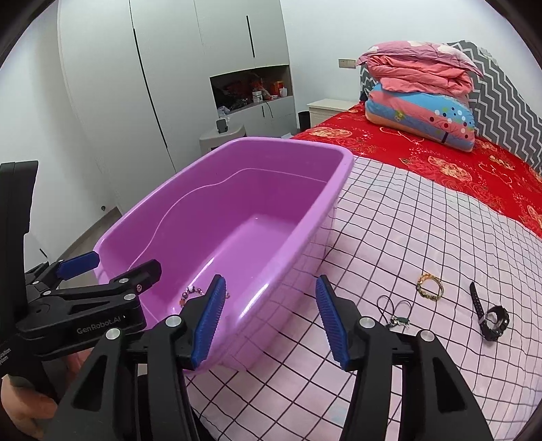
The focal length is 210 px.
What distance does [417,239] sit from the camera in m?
0.382

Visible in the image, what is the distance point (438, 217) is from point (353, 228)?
262 millimetres

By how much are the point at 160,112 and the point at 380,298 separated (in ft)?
5.203

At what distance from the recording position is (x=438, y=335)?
230 mm

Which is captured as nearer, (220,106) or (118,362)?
(118,362)

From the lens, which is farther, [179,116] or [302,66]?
[302,66]

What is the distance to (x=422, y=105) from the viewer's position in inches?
28.06

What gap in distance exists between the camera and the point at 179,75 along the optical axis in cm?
116.2

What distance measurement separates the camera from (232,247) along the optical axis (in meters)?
0.438

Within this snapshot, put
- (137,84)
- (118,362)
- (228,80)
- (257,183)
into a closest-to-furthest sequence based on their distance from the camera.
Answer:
(118,362) → (257,183) → (137,84) → (228,80)

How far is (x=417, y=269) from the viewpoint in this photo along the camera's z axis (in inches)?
12.95

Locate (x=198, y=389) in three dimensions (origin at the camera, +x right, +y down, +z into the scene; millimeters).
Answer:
(-111, 255, 232)

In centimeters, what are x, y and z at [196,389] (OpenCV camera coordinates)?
(-11.4, 25.5, 23.3)

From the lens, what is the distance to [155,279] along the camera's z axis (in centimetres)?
14.6

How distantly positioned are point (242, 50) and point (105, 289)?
2028 mm

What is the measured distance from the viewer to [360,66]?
1.426 metres

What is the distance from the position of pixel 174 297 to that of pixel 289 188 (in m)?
0.306
